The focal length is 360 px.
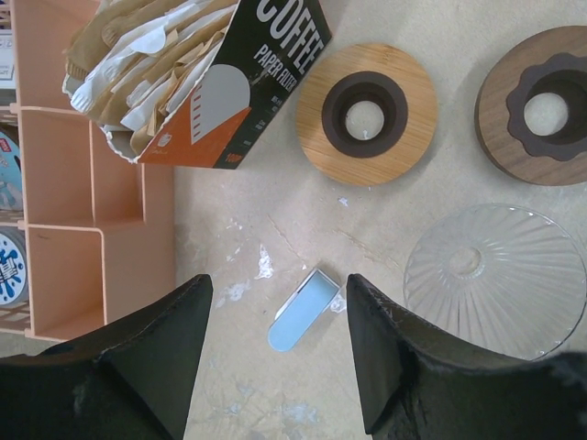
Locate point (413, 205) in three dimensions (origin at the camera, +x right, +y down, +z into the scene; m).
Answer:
(0.090, -0.013, 0.278)

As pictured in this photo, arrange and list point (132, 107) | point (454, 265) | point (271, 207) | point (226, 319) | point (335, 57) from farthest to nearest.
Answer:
1. point (226, 319)
2. point (271, 207)
3. point (454, 265)
4. point (335, 57)
5. point (132, 107)

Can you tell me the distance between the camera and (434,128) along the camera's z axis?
0.880ft

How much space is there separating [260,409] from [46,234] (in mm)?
232

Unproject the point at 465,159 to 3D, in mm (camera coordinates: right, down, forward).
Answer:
(126, -47, 266)

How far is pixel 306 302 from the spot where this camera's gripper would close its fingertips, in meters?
0.123

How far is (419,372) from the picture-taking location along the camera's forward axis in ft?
0.217

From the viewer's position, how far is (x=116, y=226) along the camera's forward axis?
253 mm

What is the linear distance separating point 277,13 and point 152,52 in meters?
0.070

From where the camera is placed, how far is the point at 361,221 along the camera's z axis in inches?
11.32

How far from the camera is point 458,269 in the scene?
27.5cm

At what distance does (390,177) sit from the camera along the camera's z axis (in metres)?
0.255

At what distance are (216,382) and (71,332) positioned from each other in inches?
5.28

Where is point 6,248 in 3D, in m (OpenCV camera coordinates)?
(-0.224, 0.020, 0.271)

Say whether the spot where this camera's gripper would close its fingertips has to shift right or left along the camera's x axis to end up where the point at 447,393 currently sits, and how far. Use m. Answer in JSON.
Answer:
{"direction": "right", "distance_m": 0.031}

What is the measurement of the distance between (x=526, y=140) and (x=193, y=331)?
0.770 feet

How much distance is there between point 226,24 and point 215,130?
6.6 cm

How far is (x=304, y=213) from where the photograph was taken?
297 millimetres

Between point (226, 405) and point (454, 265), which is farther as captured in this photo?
point (226, 405)

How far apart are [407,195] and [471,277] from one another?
0.262 ft

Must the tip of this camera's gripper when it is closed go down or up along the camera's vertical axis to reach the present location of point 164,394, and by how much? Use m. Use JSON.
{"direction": "down", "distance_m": 0.020}

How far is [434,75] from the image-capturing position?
264 mm

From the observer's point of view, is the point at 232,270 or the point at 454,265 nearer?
the point at 454,265

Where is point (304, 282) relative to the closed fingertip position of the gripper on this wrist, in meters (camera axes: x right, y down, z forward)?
(0.013, 0.021, 0.127)

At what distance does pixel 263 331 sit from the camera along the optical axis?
1.039 feet

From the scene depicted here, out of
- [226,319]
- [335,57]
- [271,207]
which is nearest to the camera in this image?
[335,57]
